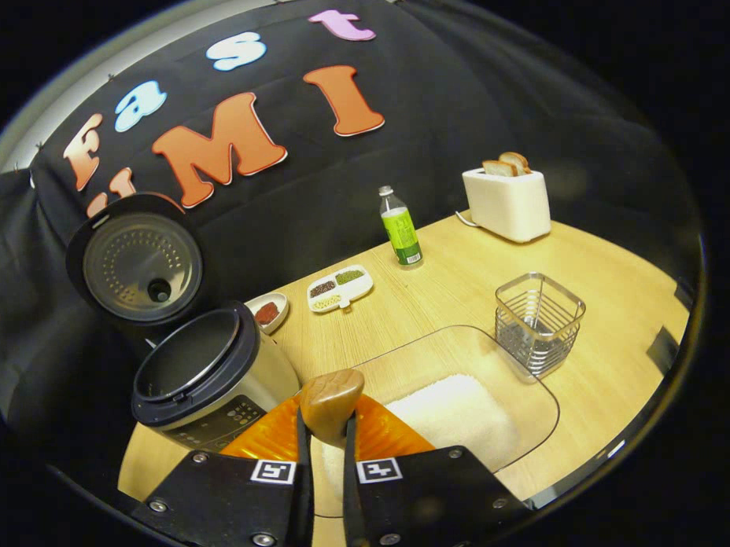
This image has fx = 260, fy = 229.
- What's nearer the camera in this picture, the green-labelled bottle at pixel (x=401, y=229) or the wooden spoon at pixel (x=332, y=400)?
- the wooden spoon
- From the camera, how far is the white toaster at pixel (x=507, y=203) in millimetres?
- 455 mm
- Please compare the point at (x=363, y=290) and the wooden table at pixel (x=447, y=284) and say which is nearer to the camera.
- the wooden table at pixel (x=447, y=284)
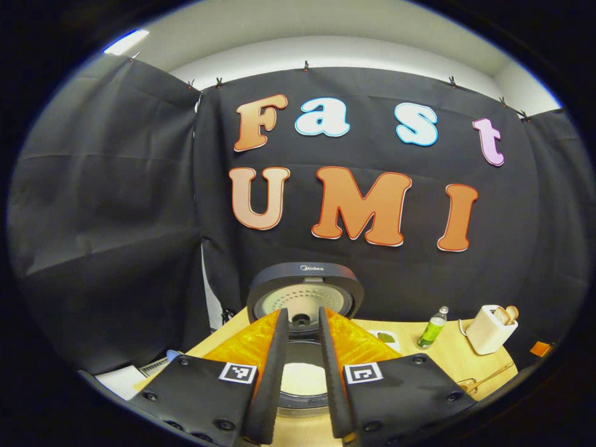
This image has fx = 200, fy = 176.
- What's nearer the camera in this picture, the point at (x=287, y=153) or the point at (x=231, y=252)?
- the point at (x=287, y=153)
- From the camera, how far is the point at (x=366, y=117) in millimetres?
- 686 mm
- Please compare the rice cooker at pixel (x=305, y=302) and the point at (x=455, y=276) and say which is nearer to the camera.
- the rice cooker at pixel (x=305, y=302)
